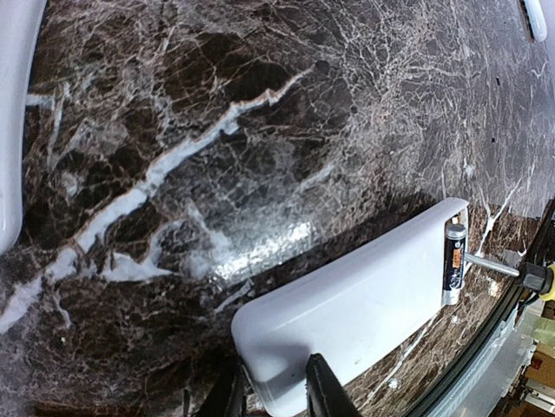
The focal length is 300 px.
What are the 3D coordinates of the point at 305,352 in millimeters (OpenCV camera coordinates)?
(9, 48, 91)

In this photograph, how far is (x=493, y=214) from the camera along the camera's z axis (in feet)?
0.652

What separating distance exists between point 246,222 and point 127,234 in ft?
0.120

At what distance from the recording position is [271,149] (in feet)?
0.307

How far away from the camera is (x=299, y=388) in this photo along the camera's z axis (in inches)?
3.72

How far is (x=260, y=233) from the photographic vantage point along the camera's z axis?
0.096 m

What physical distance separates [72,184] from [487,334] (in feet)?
1.227

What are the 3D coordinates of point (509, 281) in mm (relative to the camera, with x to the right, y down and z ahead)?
(267, 82, 264)

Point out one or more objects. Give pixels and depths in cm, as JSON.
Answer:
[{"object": "remote control", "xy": [364, 304], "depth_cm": 10.1}]

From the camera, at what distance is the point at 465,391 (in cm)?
25.4

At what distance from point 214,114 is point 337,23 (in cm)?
6.2

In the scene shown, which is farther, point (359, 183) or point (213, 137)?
point (359, 183)

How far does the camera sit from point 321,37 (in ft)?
0.316

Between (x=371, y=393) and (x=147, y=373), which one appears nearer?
(x=147, y=373)

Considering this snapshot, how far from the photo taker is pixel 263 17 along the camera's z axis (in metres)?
0.085

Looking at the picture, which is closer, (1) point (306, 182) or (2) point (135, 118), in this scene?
(2) point (135, 118)

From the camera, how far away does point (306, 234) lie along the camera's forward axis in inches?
4.15

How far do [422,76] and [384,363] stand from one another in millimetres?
157
